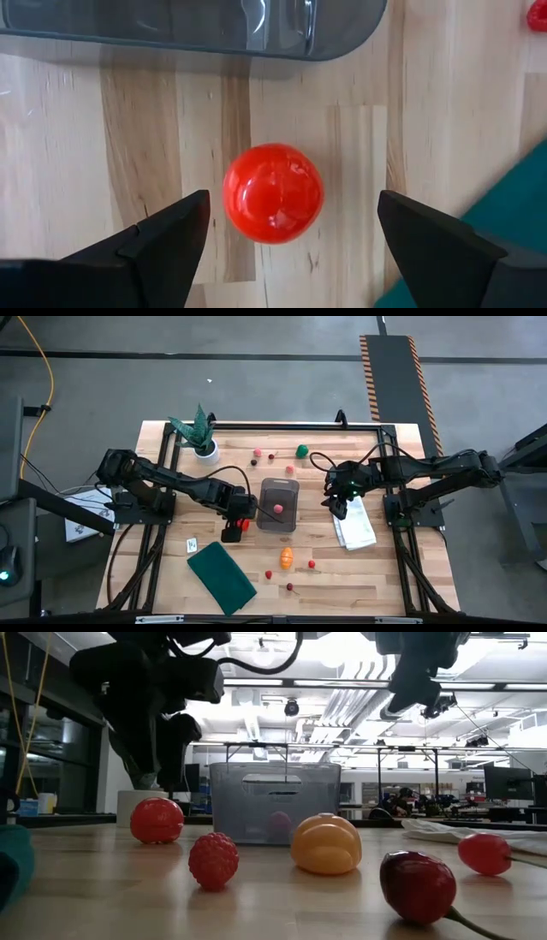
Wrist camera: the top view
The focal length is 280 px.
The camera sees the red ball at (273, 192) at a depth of 139 mm.
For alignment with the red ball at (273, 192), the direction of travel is left.
